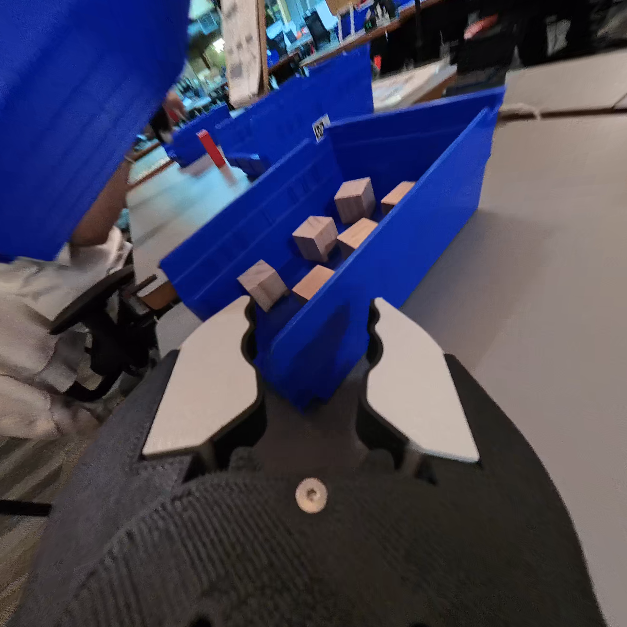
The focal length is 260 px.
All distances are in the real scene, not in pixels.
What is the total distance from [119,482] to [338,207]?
347mm

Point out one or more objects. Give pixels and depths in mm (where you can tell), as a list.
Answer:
- red block (212, 147)
- grey table (542, 271): 213 mm
- blue bin (68, 102): 150 mm

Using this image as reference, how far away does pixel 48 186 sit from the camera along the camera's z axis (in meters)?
0.171

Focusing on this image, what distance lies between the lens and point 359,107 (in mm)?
530

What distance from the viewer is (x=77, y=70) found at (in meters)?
0.146

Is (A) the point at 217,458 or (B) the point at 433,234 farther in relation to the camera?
(B) the point at 433,234

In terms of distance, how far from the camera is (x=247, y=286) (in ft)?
0.948

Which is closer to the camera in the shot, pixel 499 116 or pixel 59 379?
pixel 499 116

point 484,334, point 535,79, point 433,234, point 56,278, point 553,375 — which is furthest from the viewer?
point 56,278

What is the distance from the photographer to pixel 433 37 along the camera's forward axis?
1.513 metres

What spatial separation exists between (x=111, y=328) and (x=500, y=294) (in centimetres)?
83.5

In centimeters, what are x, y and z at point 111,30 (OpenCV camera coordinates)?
(-11.7, -16.4, 15.2)

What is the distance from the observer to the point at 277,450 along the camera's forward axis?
0.676ft

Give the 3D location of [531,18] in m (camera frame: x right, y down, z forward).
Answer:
(1.120, -1.516, 1.350)

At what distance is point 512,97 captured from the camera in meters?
0.414

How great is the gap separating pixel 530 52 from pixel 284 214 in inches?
88.34

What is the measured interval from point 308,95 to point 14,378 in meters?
0.930

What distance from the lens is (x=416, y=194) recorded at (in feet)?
0.587
